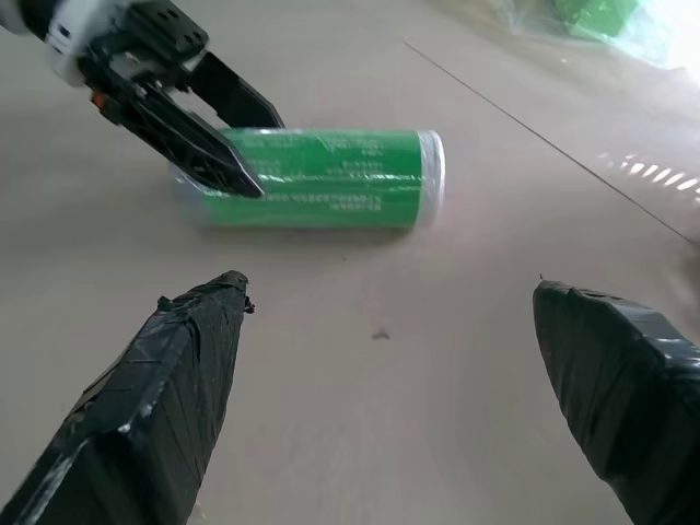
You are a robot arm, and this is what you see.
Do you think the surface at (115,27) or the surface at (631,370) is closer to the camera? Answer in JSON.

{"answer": "surface at (631,370)"}

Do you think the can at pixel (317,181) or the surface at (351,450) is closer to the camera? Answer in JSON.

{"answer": "surface at (351,450)"}

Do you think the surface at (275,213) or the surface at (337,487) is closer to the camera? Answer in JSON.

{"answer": "surface at (337,487)"}

